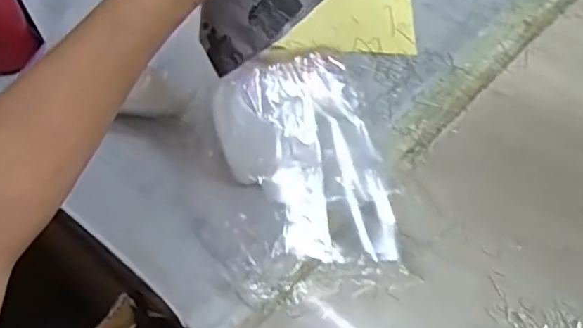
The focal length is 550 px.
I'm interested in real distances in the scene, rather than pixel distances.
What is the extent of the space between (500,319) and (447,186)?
0.458ft

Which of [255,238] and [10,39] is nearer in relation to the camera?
[255,238]

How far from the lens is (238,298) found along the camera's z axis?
46.9 cm

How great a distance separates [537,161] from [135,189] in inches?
15.63

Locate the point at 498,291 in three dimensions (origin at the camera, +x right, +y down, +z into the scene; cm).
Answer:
(18.0, 11.1, 47.2)

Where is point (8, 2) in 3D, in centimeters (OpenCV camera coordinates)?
(-31.2, -17.8, 62.8)

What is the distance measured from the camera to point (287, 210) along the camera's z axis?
514mm

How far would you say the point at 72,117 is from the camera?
31.9 cm

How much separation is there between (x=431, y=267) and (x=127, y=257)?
270mm

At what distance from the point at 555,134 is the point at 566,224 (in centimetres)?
11.0

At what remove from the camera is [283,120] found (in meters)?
0.569

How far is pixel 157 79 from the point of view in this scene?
573mm

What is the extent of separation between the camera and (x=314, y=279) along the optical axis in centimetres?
48.1

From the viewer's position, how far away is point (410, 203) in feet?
1.714

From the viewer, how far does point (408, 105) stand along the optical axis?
0.606 meters

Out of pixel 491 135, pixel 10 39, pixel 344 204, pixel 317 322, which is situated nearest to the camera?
pixel 317 322

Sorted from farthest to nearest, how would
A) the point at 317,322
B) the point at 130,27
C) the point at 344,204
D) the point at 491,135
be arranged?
the point at 491,135 → the point at 344,204 → the point at 317,322 → the point at 130,27

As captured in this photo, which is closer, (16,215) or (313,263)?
(16,215)

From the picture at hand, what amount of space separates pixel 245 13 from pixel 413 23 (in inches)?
13.21

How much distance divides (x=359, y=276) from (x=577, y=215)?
0.717ft

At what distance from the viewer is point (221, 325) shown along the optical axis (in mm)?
456

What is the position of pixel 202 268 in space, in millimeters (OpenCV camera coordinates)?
(-77, 92, 480)
